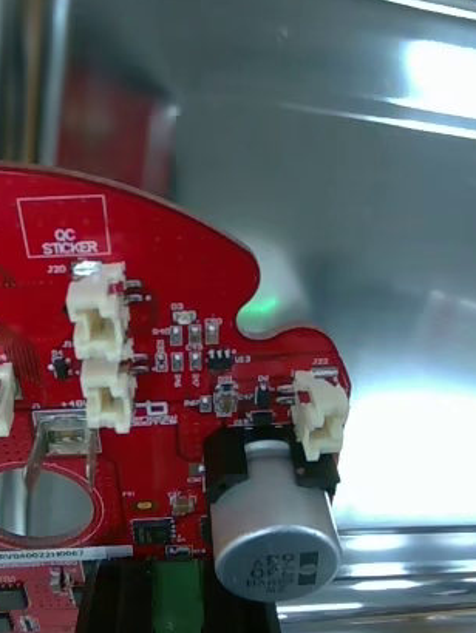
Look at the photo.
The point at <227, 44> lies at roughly fifteen centimetres from the camera.
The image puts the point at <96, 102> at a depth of fifteen centimetres.
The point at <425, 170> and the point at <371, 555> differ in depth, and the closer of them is the point at <425, 170>.
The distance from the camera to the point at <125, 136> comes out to fifteen centimetres.
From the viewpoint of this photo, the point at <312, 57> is sixteen centimetres away.
